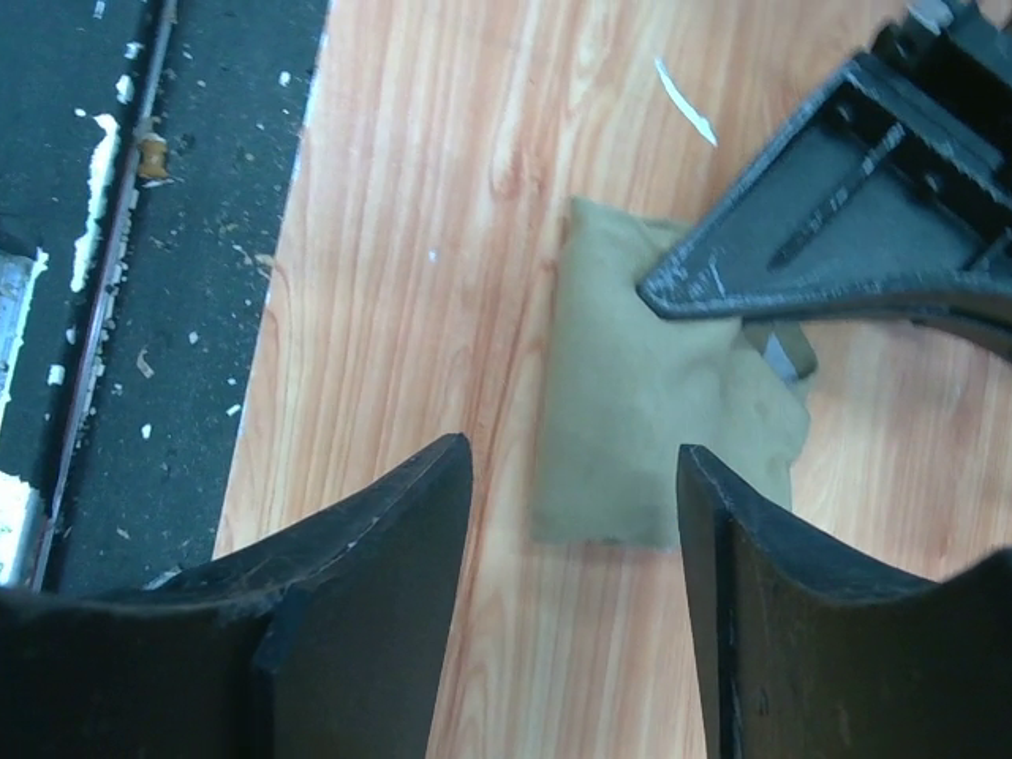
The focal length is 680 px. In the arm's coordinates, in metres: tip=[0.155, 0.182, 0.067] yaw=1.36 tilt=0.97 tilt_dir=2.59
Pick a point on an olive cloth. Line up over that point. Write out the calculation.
Olive cloth: pixel (658, 383)
Where the gripper would land: (496, 439)
Gap right in the picture ≈ 0.053 m
Gap up in the picture ≈ 0.016 m
Picture right, in the arm's axes = (cos(yaw), sin(yaw)) = (cos(1.36), sin(1.36)) = (0.209, 0.978)
Picture up, in the arm's axes = (-sin(yaw), cos(yaw)) = (-0.978, 0.209)
Move = gap right × picture right + gap up × picture up = 0.053 × (0.209, 0.978) + 0.016 × (-0.978, 0.209) = (-0.005, 0.055) m
Target = tip + move = (0.155, 0.182) + (-0.005, 0.055) = (0.150, 0.237) m
Distance to move = √((-0.005)² + 0.055²) = 0.055 m
Already lined up (within 0.02 m)? 0.055 ≥ 0.02, so no
